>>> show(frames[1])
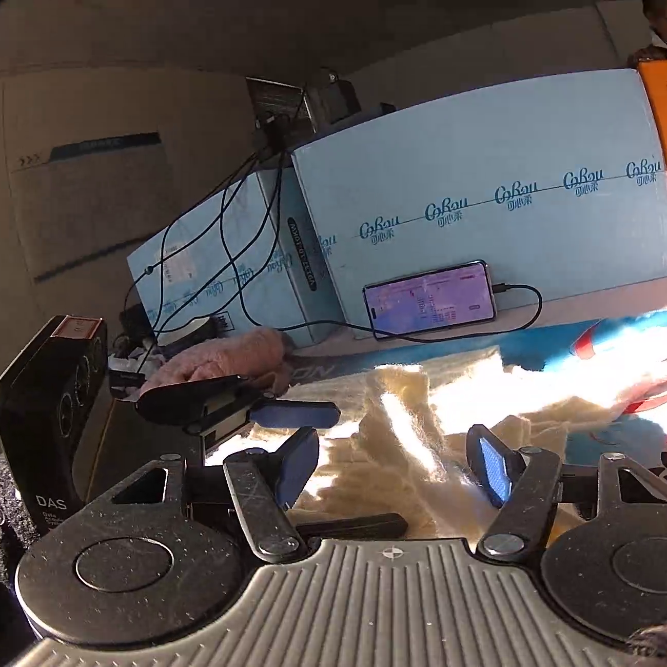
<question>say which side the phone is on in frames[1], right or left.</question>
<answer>Right</answer>
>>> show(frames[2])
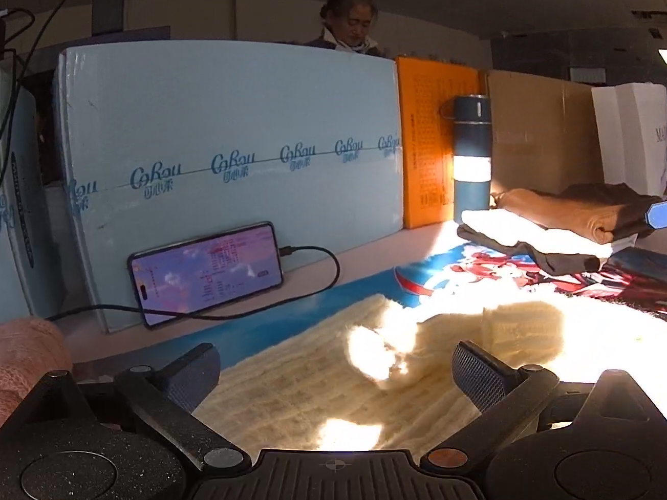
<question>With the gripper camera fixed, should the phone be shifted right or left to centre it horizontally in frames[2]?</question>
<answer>Right</answer>
